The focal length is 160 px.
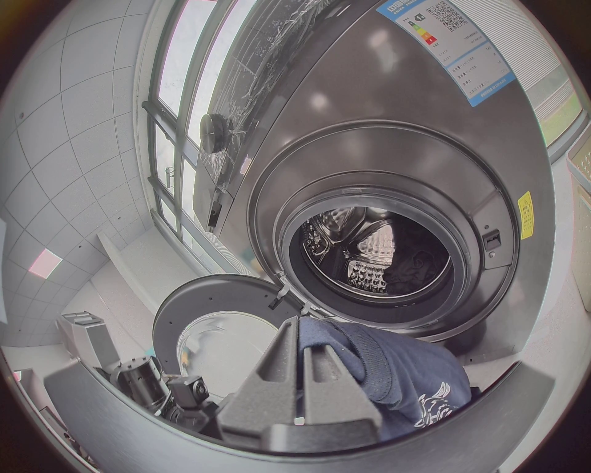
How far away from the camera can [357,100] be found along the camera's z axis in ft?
0.348

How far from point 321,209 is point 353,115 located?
0.373 feet

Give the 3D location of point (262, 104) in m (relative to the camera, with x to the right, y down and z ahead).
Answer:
(-0.036, -0.142, 0.141)

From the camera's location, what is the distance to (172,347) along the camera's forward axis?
288mm

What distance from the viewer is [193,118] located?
3.636 feet

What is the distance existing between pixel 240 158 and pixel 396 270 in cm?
43.2

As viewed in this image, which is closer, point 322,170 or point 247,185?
point 322,170

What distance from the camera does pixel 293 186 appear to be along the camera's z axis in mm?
206

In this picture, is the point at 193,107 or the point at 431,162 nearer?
the point at 431,162

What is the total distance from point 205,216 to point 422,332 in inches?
21.61

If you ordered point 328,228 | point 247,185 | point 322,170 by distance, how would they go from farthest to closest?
point 328,228 → point 247,185 → point 322,170

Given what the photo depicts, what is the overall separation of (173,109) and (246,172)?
1949 millimetres

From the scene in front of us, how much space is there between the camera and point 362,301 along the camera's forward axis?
0.367 m

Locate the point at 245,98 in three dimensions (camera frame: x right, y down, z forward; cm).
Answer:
(-5.6, -15.5, 14.0)

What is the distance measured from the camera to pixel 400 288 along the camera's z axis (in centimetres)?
33.8

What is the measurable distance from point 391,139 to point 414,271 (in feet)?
1.068

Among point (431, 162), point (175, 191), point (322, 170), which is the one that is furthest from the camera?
point (175, 191)

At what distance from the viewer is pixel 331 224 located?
58.4 cm

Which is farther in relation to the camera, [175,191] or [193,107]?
[175,191]

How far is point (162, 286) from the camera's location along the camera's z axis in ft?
8.771

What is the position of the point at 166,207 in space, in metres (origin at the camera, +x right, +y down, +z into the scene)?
(-2.466, -0.543, 2.517)

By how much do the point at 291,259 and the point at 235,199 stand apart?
156 millimetres

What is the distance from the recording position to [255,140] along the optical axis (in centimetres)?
17.6
